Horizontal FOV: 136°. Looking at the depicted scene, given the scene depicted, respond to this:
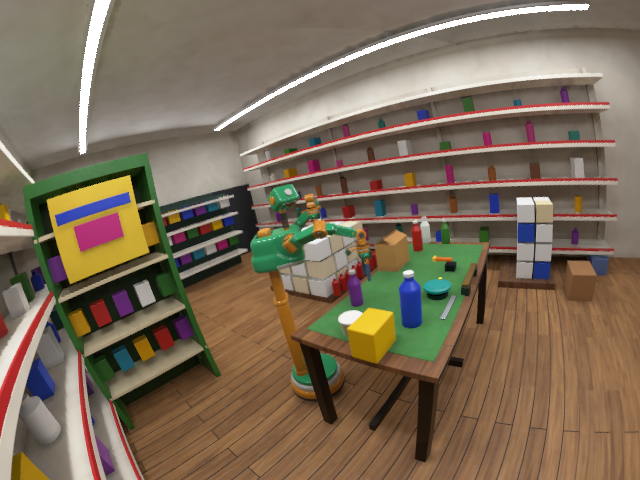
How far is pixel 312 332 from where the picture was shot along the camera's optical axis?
135.5 cm

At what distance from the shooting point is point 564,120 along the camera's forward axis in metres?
2.155

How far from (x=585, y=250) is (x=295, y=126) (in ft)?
17.591

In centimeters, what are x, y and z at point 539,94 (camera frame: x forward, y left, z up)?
(226.1, -278.9, 184.9)

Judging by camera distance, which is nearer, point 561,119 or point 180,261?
point 561,119

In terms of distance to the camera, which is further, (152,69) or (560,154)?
(560,154)

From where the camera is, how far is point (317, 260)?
314.8cm

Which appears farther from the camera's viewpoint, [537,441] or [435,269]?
[435,269]

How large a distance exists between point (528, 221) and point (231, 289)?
4418 mm

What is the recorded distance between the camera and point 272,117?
17.946 feet

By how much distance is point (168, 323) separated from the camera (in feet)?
7.206

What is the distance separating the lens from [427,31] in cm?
228.3

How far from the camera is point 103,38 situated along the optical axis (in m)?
1.161

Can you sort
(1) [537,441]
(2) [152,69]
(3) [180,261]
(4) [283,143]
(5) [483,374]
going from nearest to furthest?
(1) [537,441] → (5) [483,374] → (2) [152,69] → (3) [180,261] → (4) [283,143]

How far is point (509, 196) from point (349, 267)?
2.449m

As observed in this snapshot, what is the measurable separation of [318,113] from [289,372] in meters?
4.374

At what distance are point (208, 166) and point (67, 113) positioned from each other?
396.4 cm

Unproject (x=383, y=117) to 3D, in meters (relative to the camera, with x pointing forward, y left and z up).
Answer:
(3.828, -0.989, 1.909)

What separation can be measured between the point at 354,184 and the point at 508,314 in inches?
127.50

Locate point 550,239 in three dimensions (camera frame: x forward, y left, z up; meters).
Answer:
(2.149, -2.470, 0.005)

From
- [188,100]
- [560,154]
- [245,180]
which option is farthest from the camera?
[245,180]

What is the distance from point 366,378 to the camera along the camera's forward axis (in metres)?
1.900

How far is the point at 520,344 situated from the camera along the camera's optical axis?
169.0cm
